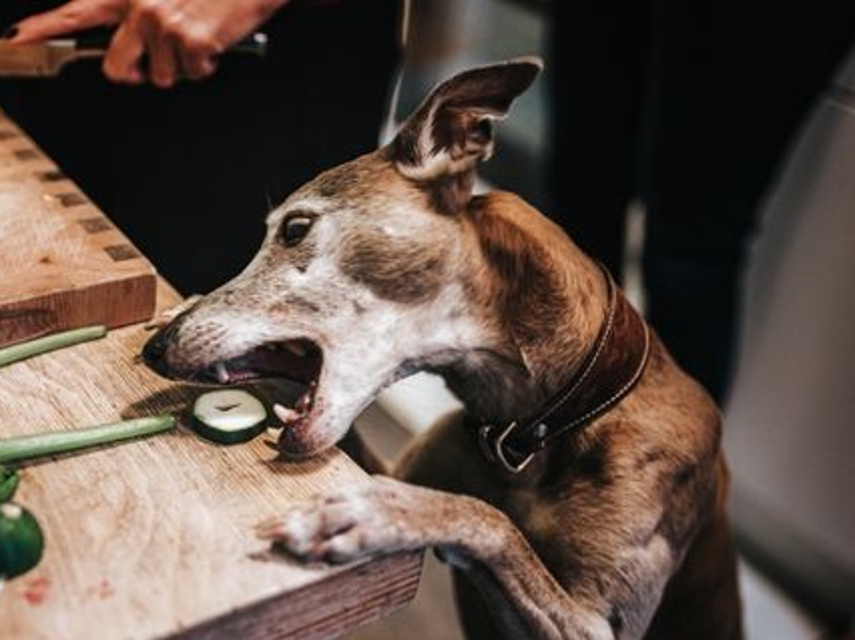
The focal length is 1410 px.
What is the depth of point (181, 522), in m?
0.66
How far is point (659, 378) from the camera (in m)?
0.76
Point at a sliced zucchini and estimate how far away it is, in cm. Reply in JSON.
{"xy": [229, 416], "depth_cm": 71.3}
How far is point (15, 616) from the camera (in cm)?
60.7
